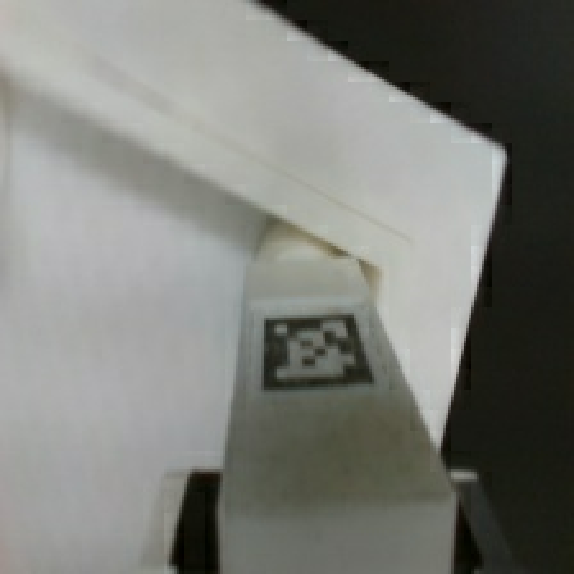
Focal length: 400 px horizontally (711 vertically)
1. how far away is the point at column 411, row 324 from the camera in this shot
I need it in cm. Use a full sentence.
Relative to the camera, the point at column 411, row 324 sits at a depth of 11.6 centimeters.
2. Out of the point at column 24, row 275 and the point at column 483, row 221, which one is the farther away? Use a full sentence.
Of the point at column 24, row 275 and the point at column 483, row 221, the more distant from the viewpoint is the point at column 24, row 275.
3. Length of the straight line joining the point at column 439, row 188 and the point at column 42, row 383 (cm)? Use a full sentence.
As the crow flies, the point at column 439, row 188 to the point at column 42, row 383 is 13.8 centimeters.
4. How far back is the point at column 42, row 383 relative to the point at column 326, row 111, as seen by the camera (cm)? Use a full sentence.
The additional distance from the camera to the point at column 42, row 383, beyond the point at column 326, row 111, is 3.7 centimeters.
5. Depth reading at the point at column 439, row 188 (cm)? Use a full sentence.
The distance between the lens and the point at column 439, row 188 is 11.1 centimeters.
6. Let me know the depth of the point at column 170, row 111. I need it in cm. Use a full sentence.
Seen from the camera, the point at column 170, row 111 lies at a depth of 10.6 centimeters.
